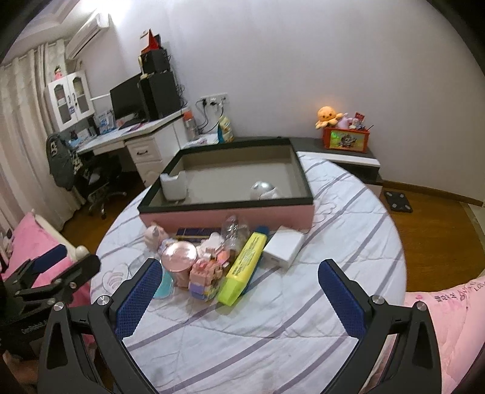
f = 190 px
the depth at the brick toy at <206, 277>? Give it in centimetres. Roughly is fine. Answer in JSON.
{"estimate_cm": 19}

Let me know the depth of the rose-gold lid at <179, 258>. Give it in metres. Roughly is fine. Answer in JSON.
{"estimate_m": 0.21}

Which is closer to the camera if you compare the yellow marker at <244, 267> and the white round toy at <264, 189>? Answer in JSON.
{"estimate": "yellow marker"}

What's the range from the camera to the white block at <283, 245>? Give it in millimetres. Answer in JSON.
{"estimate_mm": 233}

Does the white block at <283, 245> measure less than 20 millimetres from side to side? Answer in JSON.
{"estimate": false}

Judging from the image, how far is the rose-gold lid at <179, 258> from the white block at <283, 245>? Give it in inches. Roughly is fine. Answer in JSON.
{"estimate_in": 5}

